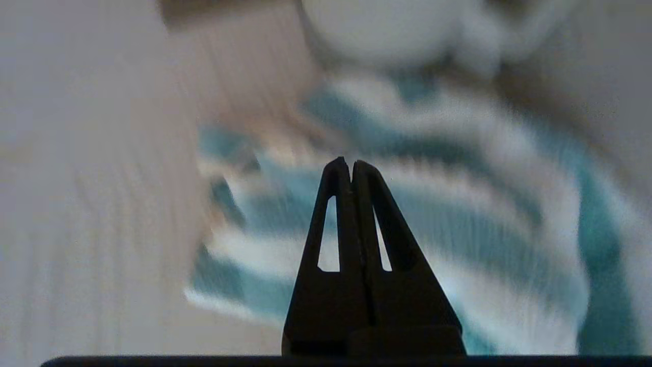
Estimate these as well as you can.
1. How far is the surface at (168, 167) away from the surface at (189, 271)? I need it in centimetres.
Around 9.2 centimetres.
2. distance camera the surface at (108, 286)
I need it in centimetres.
Around 26.4 centimetres.
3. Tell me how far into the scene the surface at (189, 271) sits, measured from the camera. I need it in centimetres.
It's roughly 26.7 centimetres from the lens.
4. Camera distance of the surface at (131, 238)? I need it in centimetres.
27.3 centimetres, roughly.
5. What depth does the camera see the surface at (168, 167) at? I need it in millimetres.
About 287 millimetres from the camera.
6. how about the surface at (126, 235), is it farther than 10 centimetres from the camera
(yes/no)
yes
